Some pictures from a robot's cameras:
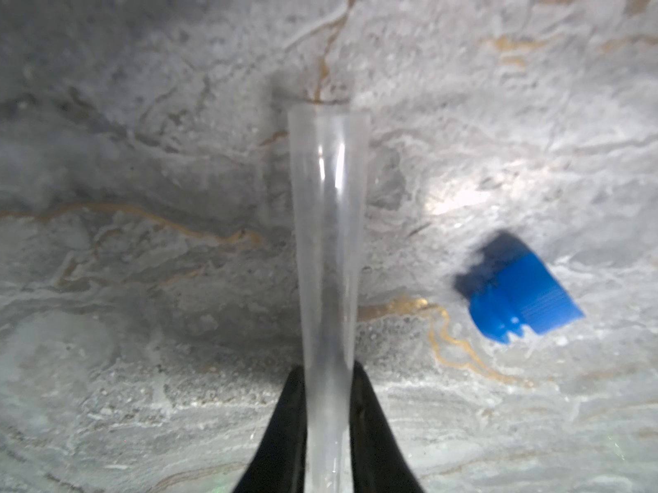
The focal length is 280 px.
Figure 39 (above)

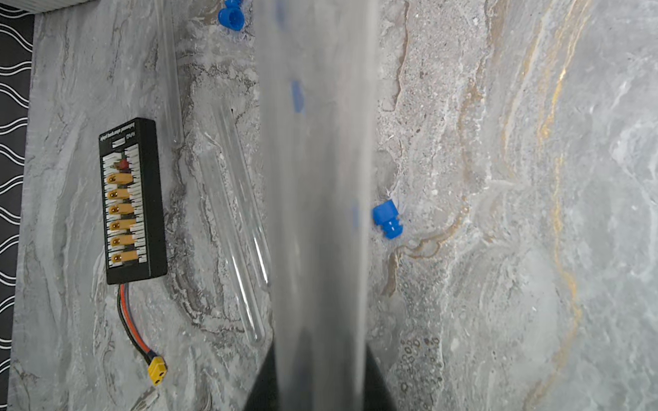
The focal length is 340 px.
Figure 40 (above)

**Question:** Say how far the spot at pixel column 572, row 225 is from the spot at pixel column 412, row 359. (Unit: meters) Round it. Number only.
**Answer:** 0.12

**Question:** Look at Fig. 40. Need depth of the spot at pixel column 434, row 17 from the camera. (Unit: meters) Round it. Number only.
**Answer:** 0.21

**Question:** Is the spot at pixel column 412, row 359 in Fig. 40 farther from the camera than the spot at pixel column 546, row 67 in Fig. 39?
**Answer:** Yes.

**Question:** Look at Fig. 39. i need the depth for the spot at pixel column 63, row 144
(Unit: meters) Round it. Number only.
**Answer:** 0.06

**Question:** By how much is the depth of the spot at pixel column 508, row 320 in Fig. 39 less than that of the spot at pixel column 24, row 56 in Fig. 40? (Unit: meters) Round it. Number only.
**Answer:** 0.43

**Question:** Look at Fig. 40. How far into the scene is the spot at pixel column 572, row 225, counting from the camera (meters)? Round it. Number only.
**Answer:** 0.18

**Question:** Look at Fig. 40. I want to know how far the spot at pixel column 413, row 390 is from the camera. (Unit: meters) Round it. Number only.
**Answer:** 0.22

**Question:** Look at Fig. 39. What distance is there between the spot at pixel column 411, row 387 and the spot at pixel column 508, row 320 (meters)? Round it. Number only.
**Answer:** 0.05

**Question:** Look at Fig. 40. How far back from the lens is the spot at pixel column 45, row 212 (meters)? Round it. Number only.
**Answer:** 0.45

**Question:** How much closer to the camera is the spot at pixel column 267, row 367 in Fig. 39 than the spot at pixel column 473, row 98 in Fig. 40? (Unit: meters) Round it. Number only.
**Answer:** 0.10

